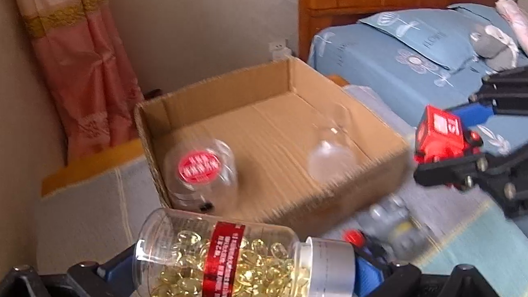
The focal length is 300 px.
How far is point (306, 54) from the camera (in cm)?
113.6
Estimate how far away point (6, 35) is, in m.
0.46
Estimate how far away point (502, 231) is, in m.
0.28
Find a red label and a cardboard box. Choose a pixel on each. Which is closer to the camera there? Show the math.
Red label: at (222, 255), depth ~ 11.2 cm
Cardboard box: at (267, 110), depth ~ 45.7 cm
Compare the depths: 11.2 < 45.7
Answer: red label
